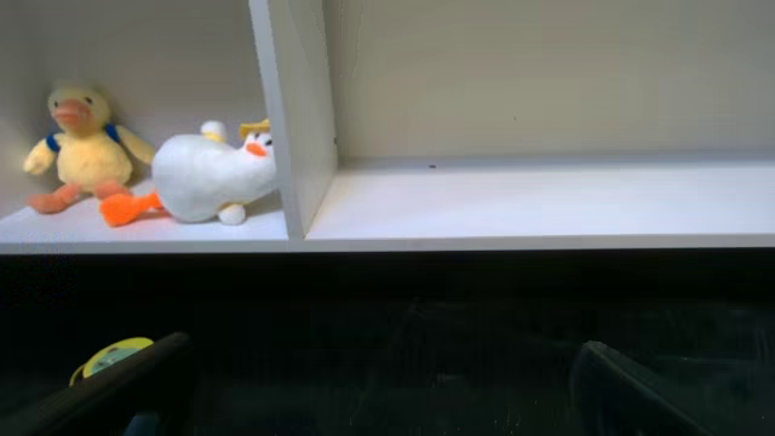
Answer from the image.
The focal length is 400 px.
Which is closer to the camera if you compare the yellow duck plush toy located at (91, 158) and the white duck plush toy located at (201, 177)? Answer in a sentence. From the camera's viewpoint, the closer of the yellow duck plush toy located at (91, 158) and the white duck plush toy located at (201, 177) is the white duck plush toy.
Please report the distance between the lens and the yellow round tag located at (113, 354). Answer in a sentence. The yellow round tag located at (113, 354) sits 31.5cm from the camera.
